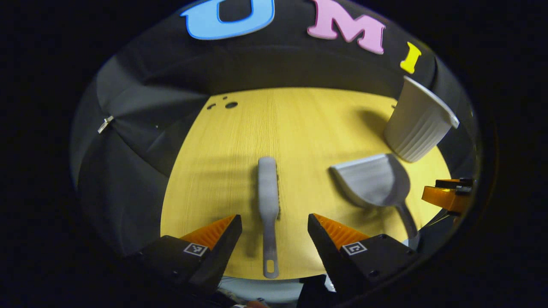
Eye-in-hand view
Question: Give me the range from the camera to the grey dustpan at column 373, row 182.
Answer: 27.4 centimetres.

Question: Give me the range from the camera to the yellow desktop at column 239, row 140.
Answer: 40.0 centimetres.

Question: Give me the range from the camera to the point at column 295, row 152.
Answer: 35.8 centimetres.

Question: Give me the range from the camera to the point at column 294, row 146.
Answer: 37.1 centimetres.

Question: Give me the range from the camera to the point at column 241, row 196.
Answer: 28.9 centimetres.

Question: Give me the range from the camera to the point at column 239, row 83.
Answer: 52.3 centimetres.

